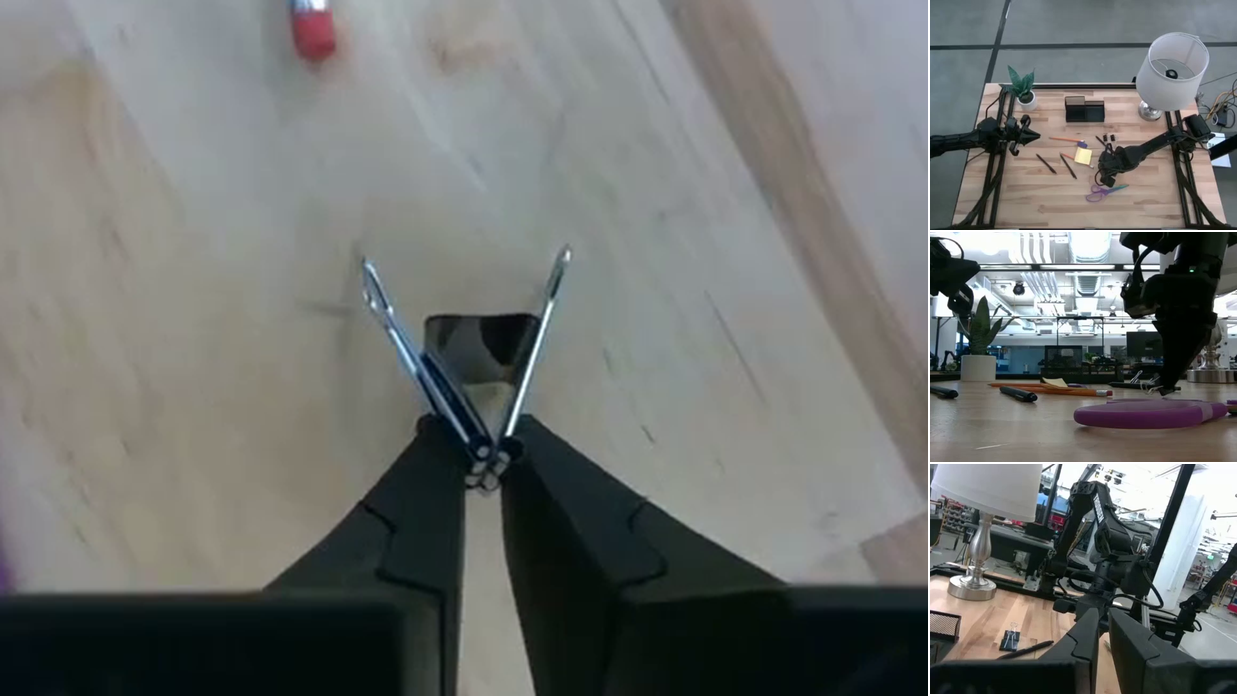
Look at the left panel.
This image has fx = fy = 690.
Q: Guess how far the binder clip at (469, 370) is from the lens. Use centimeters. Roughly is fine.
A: 12 cm
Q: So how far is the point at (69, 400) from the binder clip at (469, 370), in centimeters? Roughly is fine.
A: 7 cm
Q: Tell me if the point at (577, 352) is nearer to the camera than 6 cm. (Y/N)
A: N
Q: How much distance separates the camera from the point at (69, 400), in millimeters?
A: 121 mm
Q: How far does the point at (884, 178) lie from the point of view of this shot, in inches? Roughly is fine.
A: 5 in
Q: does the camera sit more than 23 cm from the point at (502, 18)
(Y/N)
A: N
